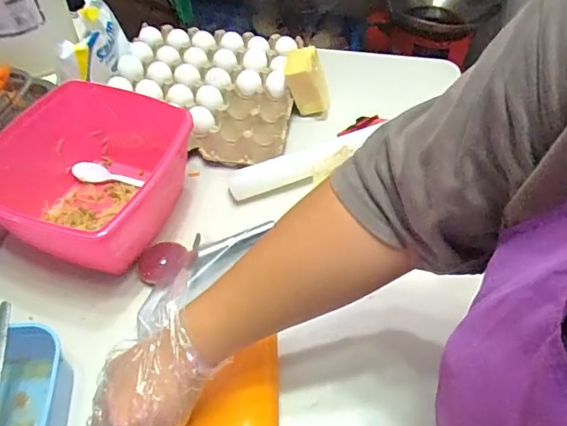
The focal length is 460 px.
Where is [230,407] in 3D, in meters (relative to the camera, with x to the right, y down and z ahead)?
(-0.049, 0.181, 0.430)

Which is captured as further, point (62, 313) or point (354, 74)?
point (354, 74)

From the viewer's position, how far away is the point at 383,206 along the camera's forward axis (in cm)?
31.9

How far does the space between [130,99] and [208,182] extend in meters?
0.15

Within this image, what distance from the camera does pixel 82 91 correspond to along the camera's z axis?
585 millimetres

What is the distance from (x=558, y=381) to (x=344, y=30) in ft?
5.45

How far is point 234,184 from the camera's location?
62.6 centimetres

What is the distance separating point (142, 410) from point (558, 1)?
0.38 m

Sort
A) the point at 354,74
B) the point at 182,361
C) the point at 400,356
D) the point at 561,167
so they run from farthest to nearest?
the point at 354,74, the point at 400,356, the point at 182,361, the point at 561,167

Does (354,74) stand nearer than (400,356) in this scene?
No

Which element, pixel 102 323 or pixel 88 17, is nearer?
pixel 102 323

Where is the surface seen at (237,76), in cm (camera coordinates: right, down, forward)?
(-7.4, -21.7, 73.2)

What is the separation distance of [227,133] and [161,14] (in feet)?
1.68

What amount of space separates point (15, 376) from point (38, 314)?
0.229 feet

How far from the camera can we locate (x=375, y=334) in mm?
506

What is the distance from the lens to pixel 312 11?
1754 millimetres

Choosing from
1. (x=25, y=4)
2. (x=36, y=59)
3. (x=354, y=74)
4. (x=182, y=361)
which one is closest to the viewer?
(x=182, y=361)

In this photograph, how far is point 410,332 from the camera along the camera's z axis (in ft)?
1.66

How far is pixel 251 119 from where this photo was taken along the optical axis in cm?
66.7

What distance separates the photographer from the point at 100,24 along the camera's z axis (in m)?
0.70

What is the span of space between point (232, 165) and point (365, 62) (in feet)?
1.14

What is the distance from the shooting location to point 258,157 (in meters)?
0.64

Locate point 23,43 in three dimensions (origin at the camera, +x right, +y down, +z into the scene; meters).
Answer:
(-0.360, -0.235, 0.640)
